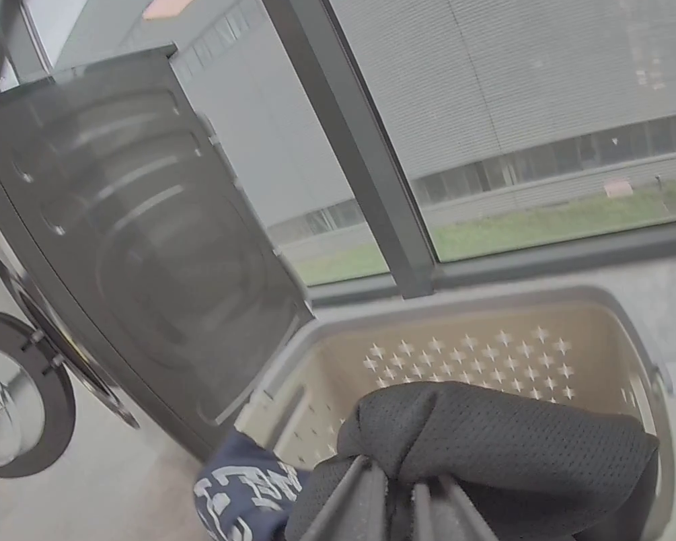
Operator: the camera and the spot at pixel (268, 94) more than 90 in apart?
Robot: No
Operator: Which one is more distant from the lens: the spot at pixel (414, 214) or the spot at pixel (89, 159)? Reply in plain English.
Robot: That would be the spot at pixel (414, 214).
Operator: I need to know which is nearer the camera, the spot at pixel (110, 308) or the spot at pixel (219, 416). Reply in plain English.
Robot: I'd say the spot at pixel (110, 308).
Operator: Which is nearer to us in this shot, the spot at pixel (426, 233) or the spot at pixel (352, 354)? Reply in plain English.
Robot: Going with the spot at pixel (352, 354).
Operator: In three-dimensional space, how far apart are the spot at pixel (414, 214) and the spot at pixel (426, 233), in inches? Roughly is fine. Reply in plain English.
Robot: About 3 in.
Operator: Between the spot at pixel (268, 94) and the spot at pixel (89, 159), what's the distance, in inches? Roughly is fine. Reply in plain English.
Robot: Straight line: 25 in.
